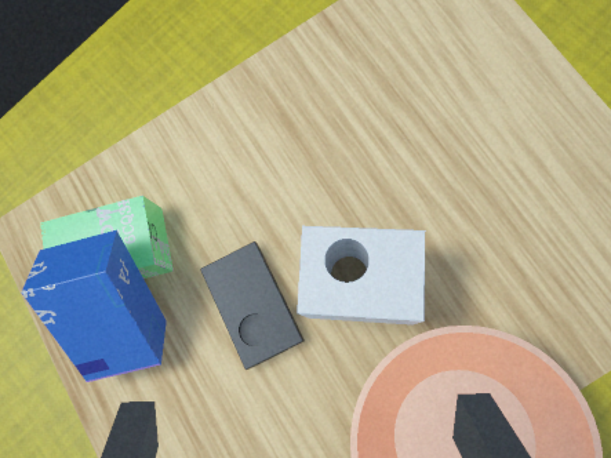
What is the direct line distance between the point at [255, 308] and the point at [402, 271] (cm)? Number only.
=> 11
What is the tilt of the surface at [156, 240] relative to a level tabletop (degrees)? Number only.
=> 89
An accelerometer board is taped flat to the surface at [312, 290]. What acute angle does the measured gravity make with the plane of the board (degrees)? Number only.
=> 90
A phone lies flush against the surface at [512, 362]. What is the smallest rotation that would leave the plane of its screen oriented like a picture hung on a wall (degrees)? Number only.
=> 39
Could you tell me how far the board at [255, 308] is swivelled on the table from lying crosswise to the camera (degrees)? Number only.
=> 63
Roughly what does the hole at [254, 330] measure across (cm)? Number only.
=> 2
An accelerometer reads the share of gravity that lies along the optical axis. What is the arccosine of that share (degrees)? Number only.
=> 12
